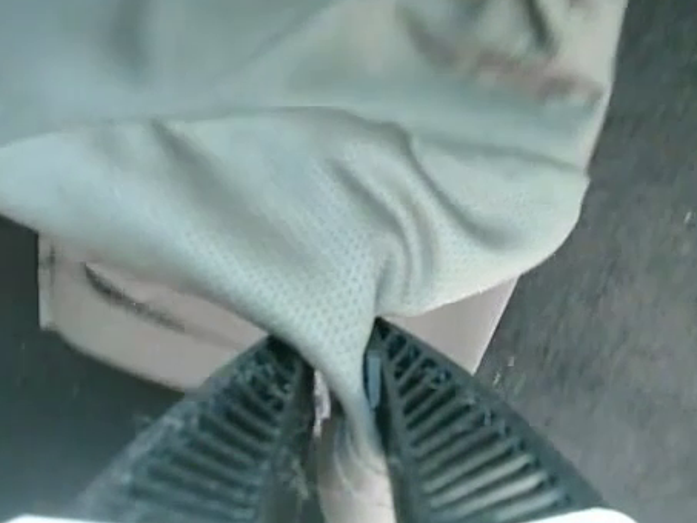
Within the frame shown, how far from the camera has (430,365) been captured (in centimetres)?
11.7

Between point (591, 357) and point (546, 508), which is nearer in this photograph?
point (546, 508)

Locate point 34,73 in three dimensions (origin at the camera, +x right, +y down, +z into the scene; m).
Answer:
(-0.074, -0.045, 0.171)

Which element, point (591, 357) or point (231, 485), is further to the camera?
point (591, 357)

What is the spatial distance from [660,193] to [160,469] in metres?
0.151

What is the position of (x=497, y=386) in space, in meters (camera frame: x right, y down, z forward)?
(0.044, 0.037, 0.204)

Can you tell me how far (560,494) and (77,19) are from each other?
0.502ft

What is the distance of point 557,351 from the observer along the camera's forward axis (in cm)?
20.0

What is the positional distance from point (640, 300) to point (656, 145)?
0.045 metres

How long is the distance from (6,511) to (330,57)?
0.168 metres

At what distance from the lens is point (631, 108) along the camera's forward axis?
0.588ft

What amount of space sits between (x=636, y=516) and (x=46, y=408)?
0.180 meters

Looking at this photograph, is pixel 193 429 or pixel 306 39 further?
pixel 306 39

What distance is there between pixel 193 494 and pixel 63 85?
118mm

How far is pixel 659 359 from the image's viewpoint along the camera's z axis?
19.9 centimetres

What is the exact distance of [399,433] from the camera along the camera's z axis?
0.334 ft

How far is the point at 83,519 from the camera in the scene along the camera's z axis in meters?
0.084

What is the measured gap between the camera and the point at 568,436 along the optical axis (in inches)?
8.15

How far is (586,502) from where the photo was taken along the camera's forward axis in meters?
0.085

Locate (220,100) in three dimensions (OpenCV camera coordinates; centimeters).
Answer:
(-3.1, -3.9, 17.2)

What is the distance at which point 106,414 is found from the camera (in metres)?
0.213
